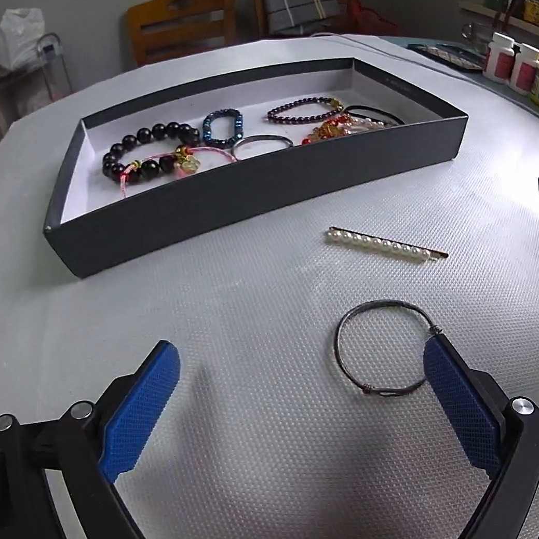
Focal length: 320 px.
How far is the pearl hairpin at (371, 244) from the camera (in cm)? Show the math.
Real span ≈ 6.7 cm
Endpoints: (324, 233), (440, 260)
Span in pixels = √((440 − 324)² + (260 − 233)²) = 119 px
Depth = focal length × real span / span in pixels = 320 × 6.7 / 119 = 18.0 cm
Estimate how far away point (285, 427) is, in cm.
11.2
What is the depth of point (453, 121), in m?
0.204
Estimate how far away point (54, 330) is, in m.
0.135
